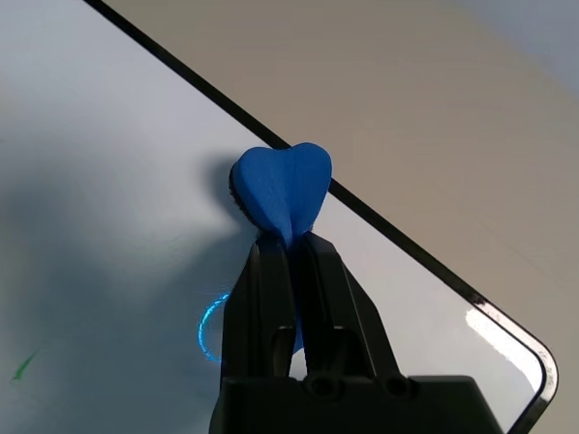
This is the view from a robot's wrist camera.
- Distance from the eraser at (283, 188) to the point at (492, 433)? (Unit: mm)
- 97 mm
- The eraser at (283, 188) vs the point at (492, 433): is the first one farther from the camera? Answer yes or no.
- yes
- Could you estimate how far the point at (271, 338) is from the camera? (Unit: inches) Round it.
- 3 in
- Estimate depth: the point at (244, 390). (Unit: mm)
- 65 mm
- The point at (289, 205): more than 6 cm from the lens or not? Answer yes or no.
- yes
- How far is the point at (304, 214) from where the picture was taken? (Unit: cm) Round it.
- 13 cm
